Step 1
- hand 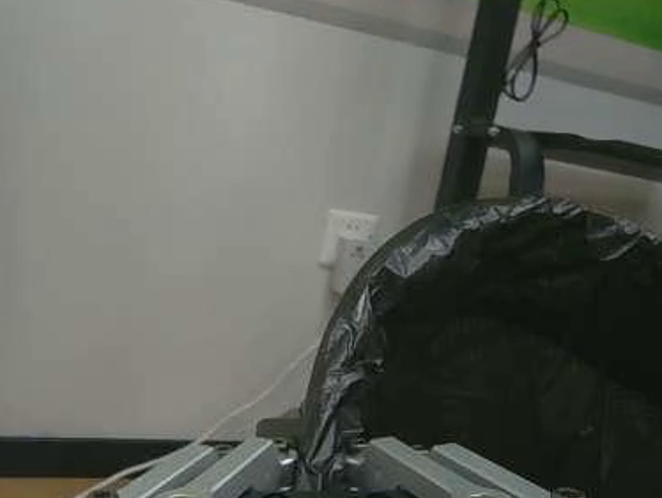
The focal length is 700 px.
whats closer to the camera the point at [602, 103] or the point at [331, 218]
the point at [331, 218]
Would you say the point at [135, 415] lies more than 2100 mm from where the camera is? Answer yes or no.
no
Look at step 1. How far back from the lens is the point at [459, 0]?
1065 mm
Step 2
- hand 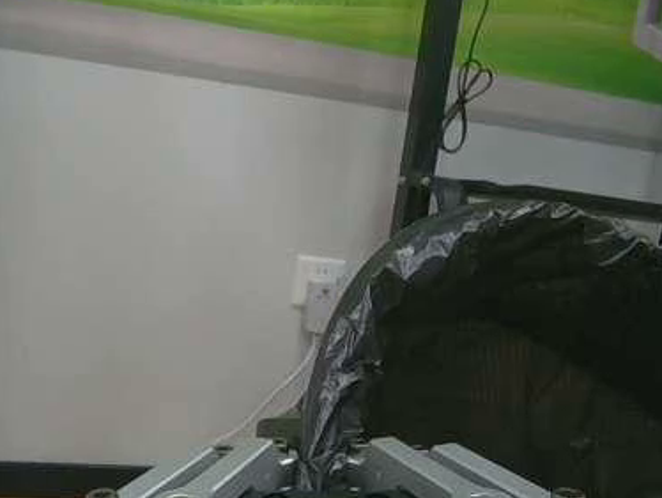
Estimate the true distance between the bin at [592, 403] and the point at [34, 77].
944 mm
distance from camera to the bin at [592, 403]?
301 mm
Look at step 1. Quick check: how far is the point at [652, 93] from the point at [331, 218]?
624 mm
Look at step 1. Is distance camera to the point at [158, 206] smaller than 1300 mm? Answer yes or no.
yes
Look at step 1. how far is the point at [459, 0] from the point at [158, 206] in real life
541 mm
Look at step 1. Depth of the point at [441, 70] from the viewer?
1076 mm
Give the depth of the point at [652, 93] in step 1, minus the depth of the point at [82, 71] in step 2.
226 mm
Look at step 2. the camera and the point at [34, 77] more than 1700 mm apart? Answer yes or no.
no
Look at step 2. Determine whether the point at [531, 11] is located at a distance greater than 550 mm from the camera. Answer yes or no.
yes
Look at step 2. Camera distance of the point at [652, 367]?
294 mm
